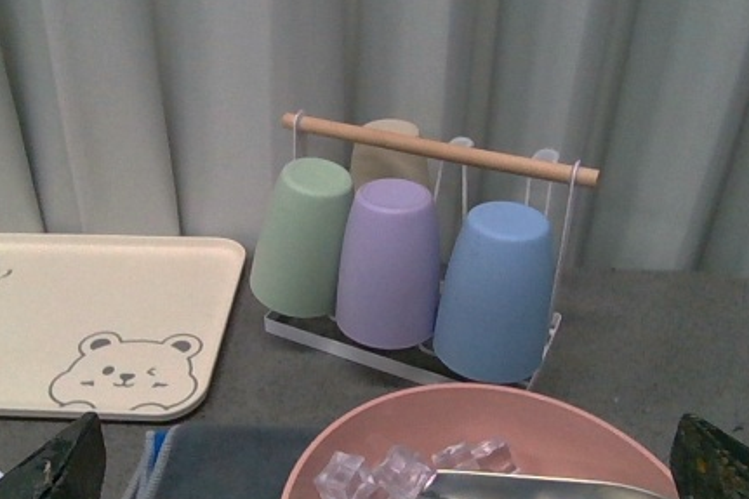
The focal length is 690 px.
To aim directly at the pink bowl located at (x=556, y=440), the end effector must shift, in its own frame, down.
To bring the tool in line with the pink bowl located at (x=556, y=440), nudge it right.
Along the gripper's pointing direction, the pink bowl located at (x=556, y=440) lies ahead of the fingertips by 21.3 cm.
